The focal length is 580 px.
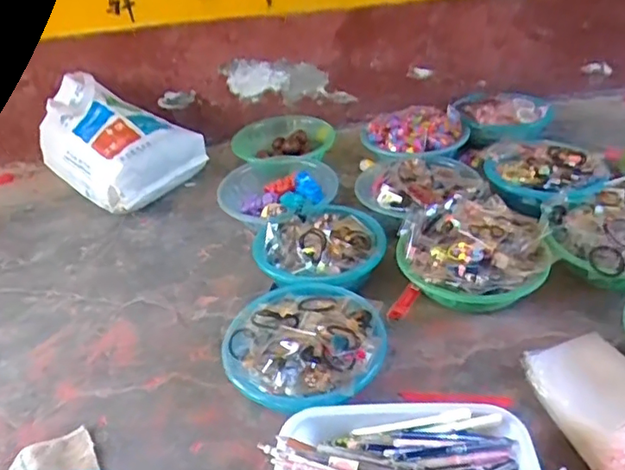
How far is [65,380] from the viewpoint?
89.2cm

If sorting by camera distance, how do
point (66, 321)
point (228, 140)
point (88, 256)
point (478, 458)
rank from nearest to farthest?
1. point (478, 458)
2. point (66, 321)
3. point (88, 256)
4. point (228, 140)

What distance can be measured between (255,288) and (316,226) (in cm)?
15.7

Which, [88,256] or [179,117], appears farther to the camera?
[179,117]

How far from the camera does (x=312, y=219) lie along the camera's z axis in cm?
105.1

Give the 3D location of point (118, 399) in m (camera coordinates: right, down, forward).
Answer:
(-0.289, 0.245, 0.860)

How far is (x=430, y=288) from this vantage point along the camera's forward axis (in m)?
0.916

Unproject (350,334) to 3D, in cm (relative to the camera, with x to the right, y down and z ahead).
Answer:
(5.1, 13.6, 78.6)

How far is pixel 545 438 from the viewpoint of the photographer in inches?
28.82

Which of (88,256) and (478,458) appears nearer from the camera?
(478,458)

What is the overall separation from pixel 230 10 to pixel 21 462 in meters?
1.133

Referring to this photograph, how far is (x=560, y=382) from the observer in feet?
2.536

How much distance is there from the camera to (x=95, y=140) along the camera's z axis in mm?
1281

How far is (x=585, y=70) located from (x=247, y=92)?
36.95 inches

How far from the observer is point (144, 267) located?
3.790ft

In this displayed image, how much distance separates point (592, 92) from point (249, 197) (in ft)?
3.462

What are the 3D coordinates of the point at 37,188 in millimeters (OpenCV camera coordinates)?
(-706, -119, 1480)

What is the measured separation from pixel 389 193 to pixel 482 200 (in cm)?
18.8

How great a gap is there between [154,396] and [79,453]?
0.123m

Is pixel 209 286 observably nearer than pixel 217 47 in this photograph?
Yes

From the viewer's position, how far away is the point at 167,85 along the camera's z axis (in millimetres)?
1517

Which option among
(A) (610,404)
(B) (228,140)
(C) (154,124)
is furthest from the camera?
(B) (228,140)

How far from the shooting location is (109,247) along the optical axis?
1.243 meters
